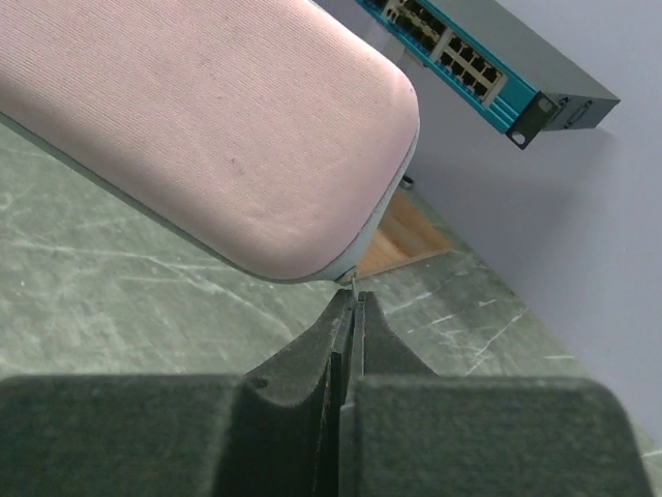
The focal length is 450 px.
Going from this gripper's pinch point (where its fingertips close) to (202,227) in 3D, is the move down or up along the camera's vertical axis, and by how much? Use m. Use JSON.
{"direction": "up", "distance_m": 0.024}

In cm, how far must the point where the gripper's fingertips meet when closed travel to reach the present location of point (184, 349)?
28.1

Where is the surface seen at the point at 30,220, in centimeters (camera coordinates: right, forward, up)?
(-26.9, 42.8, 2.6)

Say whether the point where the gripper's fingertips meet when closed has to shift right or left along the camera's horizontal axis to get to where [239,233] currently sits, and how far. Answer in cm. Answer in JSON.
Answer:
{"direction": "left", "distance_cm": 3.2}

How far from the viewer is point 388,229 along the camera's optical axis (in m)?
0.64

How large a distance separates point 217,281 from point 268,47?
14.27 inches

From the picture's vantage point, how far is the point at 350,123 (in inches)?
4.76

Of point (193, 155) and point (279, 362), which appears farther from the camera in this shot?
point (193, 155)

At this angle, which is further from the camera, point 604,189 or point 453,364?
point 604,189

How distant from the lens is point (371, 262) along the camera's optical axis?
56.7cm

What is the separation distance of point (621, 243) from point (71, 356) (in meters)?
0.61

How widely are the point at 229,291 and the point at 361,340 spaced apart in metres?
0.37

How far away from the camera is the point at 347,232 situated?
125 millimetres

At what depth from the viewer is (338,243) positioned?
0.12 meters

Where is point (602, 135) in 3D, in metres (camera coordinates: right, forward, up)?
(0.356, 0.554, 0.149)

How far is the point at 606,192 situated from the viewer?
556mm

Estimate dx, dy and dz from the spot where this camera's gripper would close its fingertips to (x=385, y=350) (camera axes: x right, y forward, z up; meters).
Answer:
(0.003, -0.056, -0.003)

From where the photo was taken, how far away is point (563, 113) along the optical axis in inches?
16.05

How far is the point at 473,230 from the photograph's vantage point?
72.2 centimetres

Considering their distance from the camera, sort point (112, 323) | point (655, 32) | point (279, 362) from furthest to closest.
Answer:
point (655, 32)
point (112, 323)
point (279, 362)

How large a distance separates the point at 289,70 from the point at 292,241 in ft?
0.15

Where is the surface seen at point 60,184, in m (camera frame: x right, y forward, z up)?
(-0.270, 0.475, 0.064)

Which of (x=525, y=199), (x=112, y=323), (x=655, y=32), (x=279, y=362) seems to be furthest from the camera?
(x=525, y=199)

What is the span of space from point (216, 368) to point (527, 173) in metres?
0.51

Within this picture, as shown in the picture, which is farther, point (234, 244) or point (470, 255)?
point (470, 255)

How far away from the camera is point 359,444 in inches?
1.28

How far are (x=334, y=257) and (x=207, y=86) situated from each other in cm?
5.6
